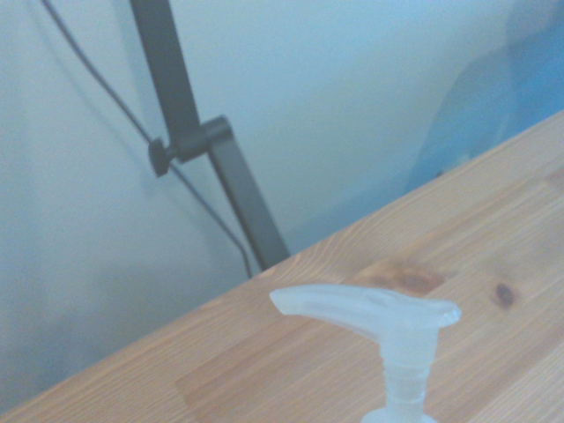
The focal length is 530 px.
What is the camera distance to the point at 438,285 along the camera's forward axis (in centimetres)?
46.4

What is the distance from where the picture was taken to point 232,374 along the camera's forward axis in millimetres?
391

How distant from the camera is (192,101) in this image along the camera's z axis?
0.581 m

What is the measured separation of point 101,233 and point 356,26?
60.5 centimetres

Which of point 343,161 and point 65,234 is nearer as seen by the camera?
point 65,234

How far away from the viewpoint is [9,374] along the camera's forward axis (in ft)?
3.389

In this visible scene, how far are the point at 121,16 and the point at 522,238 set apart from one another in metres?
0.593

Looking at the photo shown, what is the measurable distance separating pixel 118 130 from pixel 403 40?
0.608 metres

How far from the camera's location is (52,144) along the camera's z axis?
81.0 centimetres

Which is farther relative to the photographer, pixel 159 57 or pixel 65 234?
pixel 65 234

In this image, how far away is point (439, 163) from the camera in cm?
147.5

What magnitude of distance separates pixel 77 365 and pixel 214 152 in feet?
2.420

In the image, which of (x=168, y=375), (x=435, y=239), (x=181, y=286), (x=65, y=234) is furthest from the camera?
(x=181, y=286)

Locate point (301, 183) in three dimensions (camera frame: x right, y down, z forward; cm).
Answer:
(4.4, -6.3, 119.9)

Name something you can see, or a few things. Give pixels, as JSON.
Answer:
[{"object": "white pump nozzle", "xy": [371, 310]}]

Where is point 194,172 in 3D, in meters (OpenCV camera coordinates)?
(-0.163, -0.073, 0.992)

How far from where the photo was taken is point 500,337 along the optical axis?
16.59 inches

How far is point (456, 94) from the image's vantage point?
52.31 inches
